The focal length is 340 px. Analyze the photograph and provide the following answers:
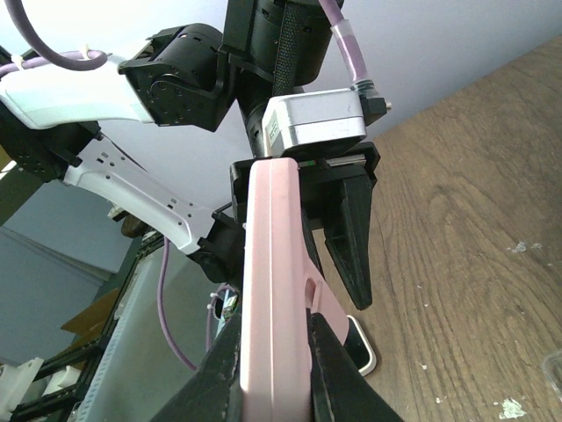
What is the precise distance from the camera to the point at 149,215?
1.530 ft

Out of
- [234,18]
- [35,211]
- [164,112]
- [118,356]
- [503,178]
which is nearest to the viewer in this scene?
[234,18]

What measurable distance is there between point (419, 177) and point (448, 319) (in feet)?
0.778

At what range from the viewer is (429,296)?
393mm

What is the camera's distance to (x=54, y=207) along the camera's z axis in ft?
10.424

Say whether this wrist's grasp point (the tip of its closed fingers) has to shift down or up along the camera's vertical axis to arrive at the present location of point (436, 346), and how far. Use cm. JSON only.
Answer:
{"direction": "down", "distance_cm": 10.7}

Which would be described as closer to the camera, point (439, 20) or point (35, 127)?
point (35, 127)

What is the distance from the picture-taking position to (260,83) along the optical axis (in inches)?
10.27

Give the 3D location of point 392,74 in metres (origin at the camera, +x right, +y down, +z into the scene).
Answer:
(0.220, -0.264, 0.660)

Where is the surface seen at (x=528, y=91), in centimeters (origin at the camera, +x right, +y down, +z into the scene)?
(36.6, -17.5, 49.9)

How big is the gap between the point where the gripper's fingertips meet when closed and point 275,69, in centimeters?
18.6

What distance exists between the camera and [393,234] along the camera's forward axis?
487 mm

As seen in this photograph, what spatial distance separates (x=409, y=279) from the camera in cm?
42.4

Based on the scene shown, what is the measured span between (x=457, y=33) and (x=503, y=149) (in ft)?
0.903

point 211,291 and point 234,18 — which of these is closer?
point 234,18

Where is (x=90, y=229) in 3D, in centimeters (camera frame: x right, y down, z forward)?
(-186.5, 18.8, 336.7)

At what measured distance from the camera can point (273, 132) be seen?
17.4 centimetres

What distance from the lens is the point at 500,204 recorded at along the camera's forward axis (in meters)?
0.412

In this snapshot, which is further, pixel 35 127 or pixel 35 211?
pixel 35 211

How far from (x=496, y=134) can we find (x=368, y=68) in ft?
0.904

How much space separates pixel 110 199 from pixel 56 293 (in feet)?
10.848

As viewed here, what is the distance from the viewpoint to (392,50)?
63.1 centimetres

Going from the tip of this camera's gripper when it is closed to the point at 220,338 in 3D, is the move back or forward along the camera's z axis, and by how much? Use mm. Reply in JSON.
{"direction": "back", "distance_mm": 18}

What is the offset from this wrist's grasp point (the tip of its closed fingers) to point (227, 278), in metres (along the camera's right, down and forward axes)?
(-0.080, 0.069, 0.430)

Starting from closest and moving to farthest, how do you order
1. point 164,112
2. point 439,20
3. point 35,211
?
point 164,112 < point 439,20 < point 35,211

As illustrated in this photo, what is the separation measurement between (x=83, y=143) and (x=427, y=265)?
1.485ft

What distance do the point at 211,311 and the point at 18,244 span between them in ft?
10.800
